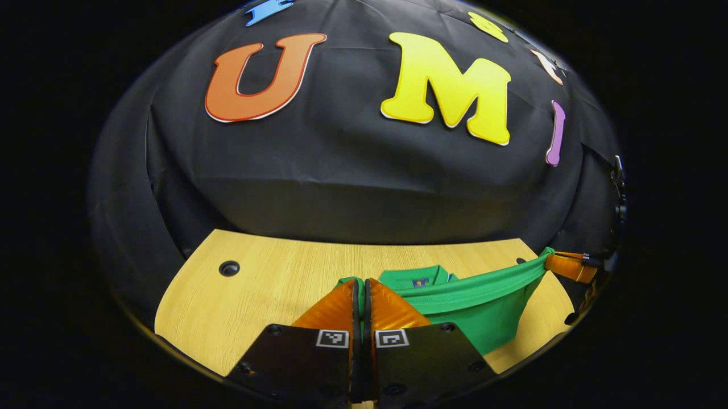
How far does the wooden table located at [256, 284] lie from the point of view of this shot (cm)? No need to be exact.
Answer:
28 cm.
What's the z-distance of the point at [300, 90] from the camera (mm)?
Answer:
261 mm.
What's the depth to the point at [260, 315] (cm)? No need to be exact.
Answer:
21 cm.
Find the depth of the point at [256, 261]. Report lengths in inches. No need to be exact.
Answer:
13 in.
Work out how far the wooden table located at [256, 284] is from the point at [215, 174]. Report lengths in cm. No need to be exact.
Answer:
30 cm.
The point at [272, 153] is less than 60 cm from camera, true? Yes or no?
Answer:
Yes.
